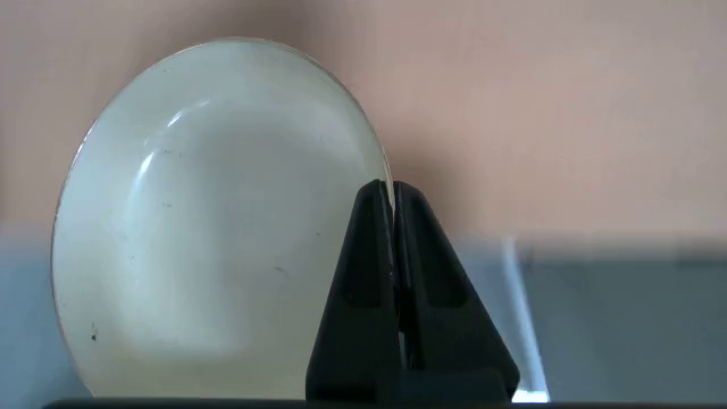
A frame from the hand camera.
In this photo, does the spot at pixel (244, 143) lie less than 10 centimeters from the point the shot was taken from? no
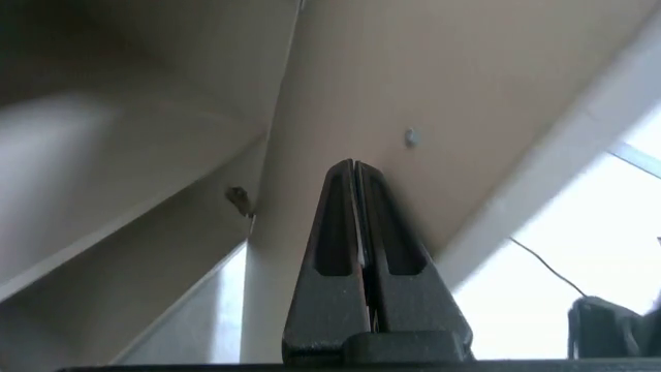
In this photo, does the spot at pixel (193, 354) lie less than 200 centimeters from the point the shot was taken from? yes
